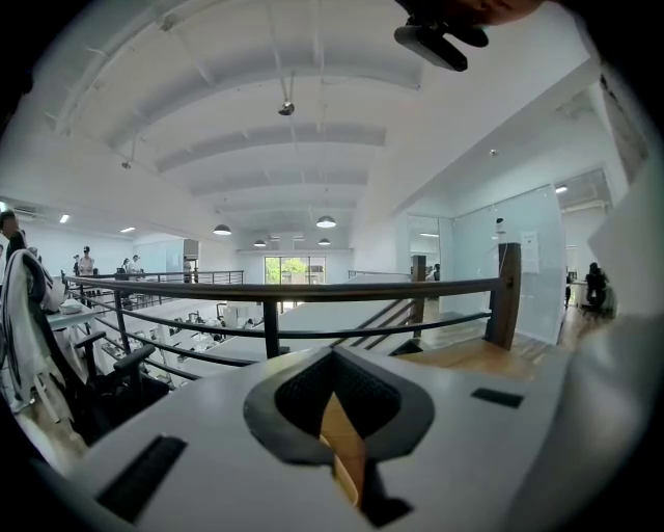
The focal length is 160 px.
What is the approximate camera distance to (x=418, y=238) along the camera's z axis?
3.848 meters

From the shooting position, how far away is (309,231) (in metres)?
5.613

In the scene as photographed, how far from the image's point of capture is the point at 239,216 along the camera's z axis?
5.090 meters

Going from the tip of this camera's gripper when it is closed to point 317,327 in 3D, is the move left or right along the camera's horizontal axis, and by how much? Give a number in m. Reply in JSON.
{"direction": "left", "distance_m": 0.185}

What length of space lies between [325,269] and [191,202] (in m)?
4.864

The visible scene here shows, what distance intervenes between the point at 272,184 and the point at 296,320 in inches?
146.06

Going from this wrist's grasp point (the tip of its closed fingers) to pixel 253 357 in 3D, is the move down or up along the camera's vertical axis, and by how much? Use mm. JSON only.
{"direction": "down", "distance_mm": 1287}

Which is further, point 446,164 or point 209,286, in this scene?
point 446,164

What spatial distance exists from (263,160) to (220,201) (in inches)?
90.45

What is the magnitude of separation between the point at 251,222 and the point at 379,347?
18.497ft

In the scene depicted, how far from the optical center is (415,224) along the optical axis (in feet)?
12.279

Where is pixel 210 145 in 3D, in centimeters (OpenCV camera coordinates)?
(-254.8, -260.8, 230.8)

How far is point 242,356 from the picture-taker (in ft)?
6.786

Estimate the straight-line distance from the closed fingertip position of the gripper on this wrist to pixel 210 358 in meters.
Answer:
0.962

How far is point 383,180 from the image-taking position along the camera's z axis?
296.3cm

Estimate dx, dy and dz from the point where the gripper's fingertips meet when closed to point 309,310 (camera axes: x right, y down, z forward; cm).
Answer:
(-30.9, 53.5, 208.7)

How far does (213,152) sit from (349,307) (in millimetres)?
4177

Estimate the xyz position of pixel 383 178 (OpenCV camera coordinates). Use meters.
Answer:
(1.113, -1.926, 2.959)

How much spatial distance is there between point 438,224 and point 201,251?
6.817m

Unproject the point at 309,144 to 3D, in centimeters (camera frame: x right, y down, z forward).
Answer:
(-43.9, -260.4, 277.2)

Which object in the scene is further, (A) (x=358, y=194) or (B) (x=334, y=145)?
(A) (x=358, y=194)

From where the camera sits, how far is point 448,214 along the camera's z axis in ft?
10.273

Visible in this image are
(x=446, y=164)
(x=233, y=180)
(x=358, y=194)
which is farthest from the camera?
(x=358, y=194)

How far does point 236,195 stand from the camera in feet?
13.706

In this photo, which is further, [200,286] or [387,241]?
[387,241]

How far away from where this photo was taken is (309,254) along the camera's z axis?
5413mm

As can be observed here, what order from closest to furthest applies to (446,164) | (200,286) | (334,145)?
(200,286) → (446,164) → (334,145)
